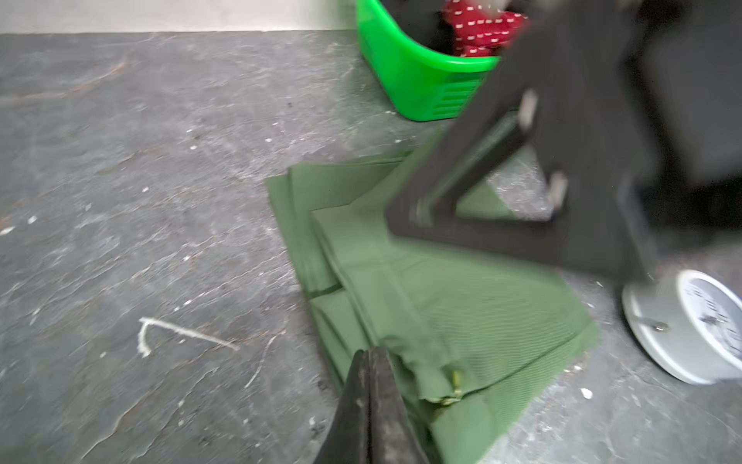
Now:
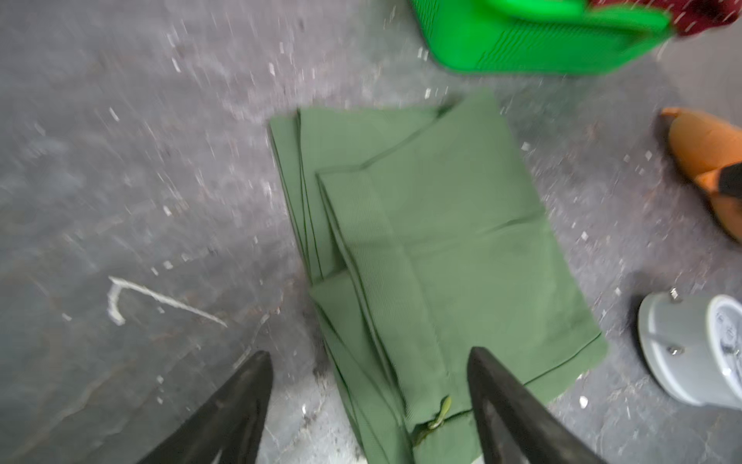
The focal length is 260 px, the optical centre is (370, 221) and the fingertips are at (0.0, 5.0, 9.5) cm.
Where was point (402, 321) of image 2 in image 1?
[393, 324]
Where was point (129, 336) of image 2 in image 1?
[154, 366]
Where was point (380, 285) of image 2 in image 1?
[373, 295]
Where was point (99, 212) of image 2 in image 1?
[131, 264]
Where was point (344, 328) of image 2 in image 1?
[342, 337]
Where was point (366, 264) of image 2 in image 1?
[356, 279]
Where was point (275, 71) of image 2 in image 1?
[271, 140]
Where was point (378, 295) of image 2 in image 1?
[372, 304]
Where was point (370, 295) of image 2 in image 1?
[365, 304]
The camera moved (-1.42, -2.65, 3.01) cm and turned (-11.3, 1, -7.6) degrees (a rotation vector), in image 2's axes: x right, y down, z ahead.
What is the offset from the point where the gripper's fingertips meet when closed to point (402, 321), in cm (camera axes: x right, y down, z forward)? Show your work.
Same point in image 1: (393, 324)
Lens distortion: small
Without the rotation = (393, 324) rotated by (11.3, -1, 7.6) degrees = (378, 270)
Disparity in y = 270 - 321 = -51 px
Pixels from centre = 270 - 221 = 49 px
Depth = (focal length * move down - pixels from centre * move ahead) / disparity = (260 * (-2.65) - 49 * 3.01) / (-51) = (-689 - 147.49) / (-51) = -836.49 / (-51) = 16.4 cm
Right of the camera ~ 2.0 cm
Down from the camera ~ 5.9 cm
Offset = (right, down, depth) - fingertips = (2.0, 5.9, 16.4) - (0.0, 5.0, 9.5) = (2.0, 0.9, 6.9) cm
Between the fingers? no
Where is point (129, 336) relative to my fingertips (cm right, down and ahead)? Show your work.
Same point in image 1: (154, 366)
Lens distortion: small
Without the rotation = (154, 366) rotated by (11.3, -1, 7.6) degrees = (150, 279)
Disparity in y = 279 - 336 = -57 px
Pixels from centre = 279 - 221 = 58 px
Depth = (focal length * move down - pixels from centre * move ahead) / disparity = (260 * (-2.65) - 58 * 3.01) / (-57) = (-689 - 174.58) / (-57) = -863.58 / (-57) = 15.2 cm
Right of the camera ~ -14.1 cm
Down from the camera ~ 6.4 cm
Offset = (right, down, depth) - fingertips = (-14.1, 6.4, 15.2) - (0.0, 5.0, 9.5) = (-14.1, 1.4, 5.7) cm
Between the fingers? no
